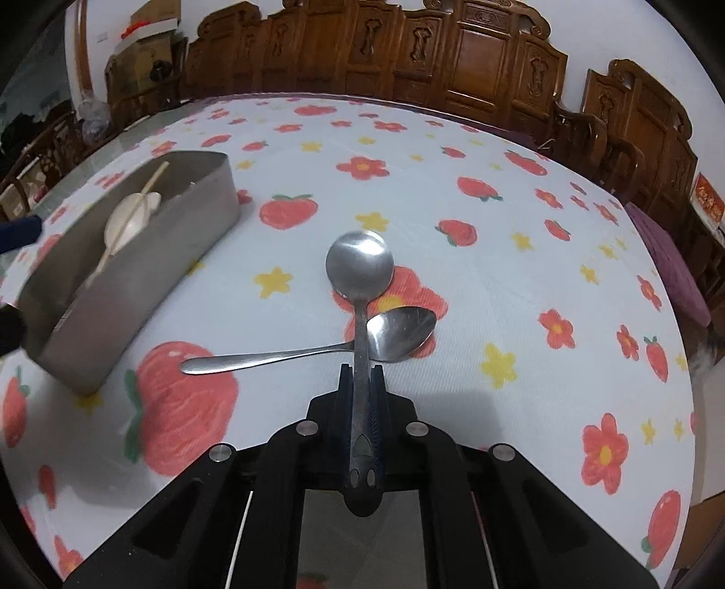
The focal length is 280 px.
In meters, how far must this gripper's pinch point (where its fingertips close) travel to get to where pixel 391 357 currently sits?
0.022

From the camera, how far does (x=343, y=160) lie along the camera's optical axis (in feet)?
0.926

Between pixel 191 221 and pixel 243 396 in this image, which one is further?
pixel 191 221

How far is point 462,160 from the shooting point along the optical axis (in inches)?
12.32

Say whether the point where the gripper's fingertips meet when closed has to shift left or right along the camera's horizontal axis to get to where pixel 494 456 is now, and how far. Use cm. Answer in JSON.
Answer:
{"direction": "right", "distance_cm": 3.6}

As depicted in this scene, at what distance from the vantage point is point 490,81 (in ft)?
2.407

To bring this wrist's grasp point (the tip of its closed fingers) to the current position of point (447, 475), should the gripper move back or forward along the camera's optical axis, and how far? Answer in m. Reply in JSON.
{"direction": "back", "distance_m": 0.071}

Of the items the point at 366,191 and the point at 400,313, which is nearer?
the point at 400,313

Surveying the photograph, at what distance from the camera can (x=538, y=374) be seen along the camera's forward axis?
14.4 cm

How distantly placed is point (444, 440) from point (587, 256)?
27.7cm

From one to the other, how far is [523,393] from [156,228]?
0.788ft

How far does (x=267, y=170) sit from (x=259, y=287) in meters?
0.170

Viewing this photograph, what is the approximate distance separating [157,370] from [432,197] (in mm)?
263

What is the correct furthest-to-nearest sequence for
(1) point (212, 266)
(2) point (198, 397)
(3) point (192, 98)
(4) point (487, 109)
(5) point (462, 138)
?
(3) point (192, 98) → (4) point (487, 109) → (5) point (462, 138) → (1) point (212, 266) → (2) point (198, 397)

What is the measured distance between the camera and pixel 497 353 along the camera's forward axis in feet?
0.498

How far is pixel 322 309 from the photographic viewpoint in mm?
164

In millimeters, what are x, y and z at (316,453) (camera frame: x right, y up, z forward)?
(-13, -43, 72)

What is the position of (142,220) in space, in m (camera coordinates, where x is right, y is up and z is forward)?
(-0.185, 0.072, 0.175)

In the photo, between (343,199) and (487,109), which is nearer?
(343,199)

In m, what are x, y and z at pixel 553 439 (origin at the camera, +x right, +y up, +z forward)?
(0.111, -0.077, 0.119)

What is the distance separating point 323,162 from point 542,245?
24.3 cm

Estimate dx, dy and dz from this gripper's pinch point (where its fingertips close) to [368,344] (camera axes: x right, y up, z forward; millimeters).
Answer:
(3, 16, 15)

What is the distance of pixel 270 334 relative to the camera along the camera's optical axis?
0.497ft

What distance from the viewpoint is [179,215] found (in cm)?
14.7

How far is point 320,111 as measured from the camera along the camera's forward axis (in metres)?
0.417

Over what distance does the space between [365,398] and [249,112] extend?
1.902ft

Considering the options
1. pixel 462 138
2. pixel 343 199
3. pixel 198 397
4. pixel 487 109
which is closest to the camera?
pixel 198 397
